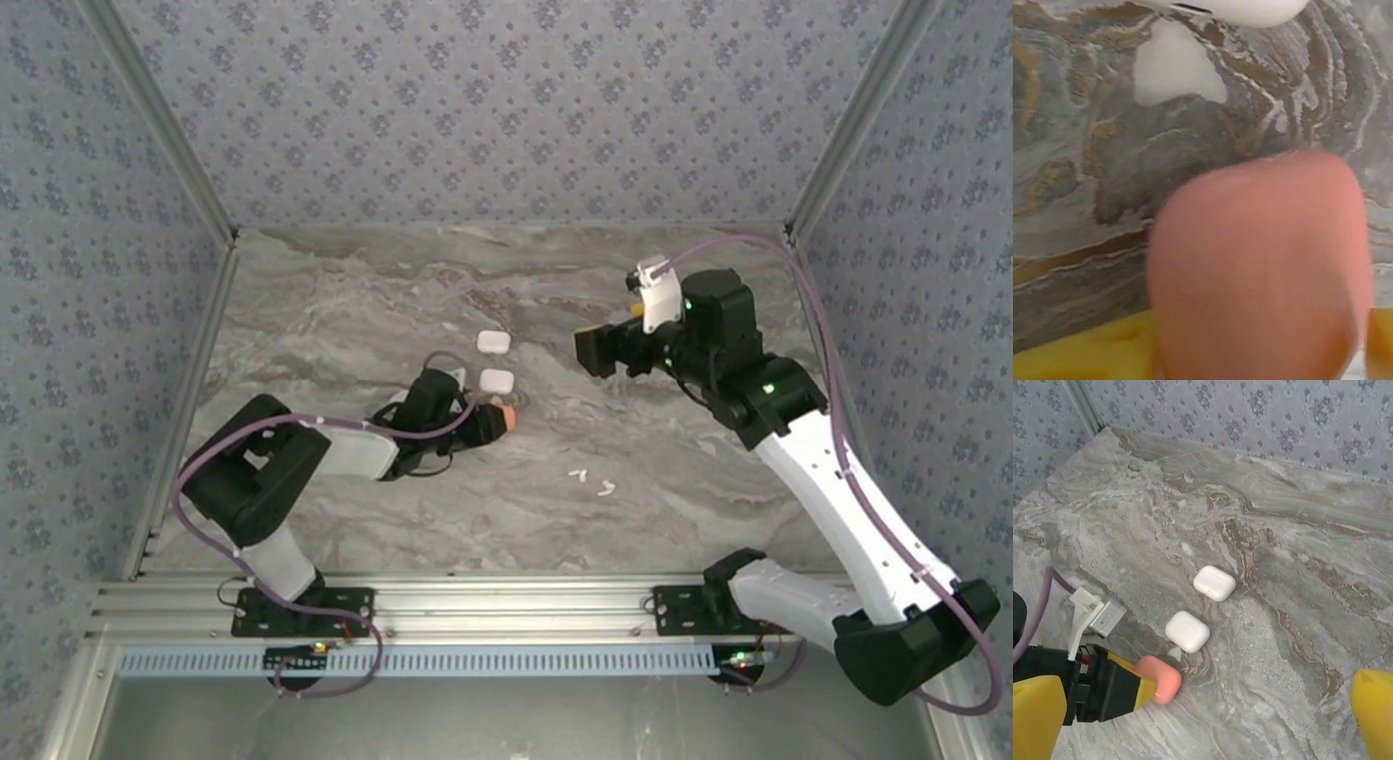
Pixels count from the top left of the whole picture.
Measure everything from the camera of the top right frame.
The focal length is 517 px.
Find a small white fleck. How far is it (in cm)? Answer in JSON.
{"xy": [1179, 67], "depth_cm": 10.6}
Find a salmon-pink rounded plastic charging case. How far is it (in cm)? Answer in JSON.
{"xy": [1259, 262], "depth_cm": 7.9}
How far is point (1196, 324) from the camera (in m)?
0.075
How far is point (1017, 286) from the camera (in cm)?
8.4
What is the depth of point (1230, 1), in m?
0.097
